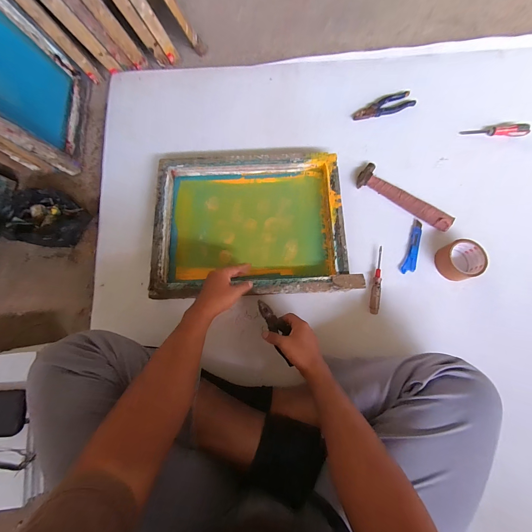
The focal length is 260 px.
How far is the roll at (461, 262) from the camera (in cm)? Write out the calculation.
Opposite edges: (434, 260), (488, 260)
True size across the line of sight: about 13.3 cm
Size in pixels = 488 - 434 = 54 px
Distance = focal length * true size / size in pixels = 260 * 13.3 / 54 = 64.0 cm
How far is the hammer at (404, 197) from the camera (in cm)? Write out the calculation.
Opposite edges: (358, 172), (453, 221)
True size across the line of sight: about 28.6 cm
Size in pixels = sqrt((453 - 358)^2 + (221 - 172)^2) = 107 px
Distance = focal length * true size / size in pixels = 260 * 28.6 / 107 = 69.5 cm
